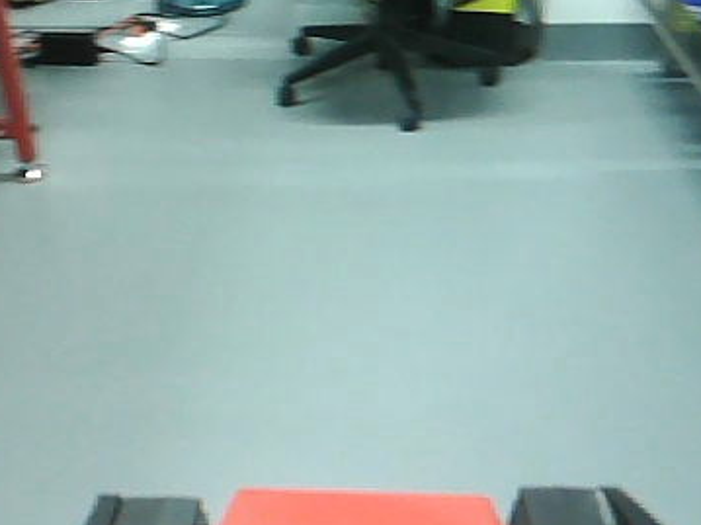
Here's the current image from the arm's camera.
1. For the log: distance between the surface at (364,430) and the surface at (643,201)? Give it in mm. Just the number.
946
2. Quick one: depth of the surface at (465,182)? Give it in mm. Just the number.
2234
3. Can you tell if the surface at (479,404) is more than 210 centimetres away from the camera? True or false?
false
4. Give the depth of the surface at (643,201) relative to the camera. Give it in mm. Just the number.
2142
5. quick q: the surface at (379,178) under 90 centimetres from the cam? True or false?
false
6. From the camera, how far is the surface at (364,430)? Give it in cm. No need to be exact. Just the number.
156
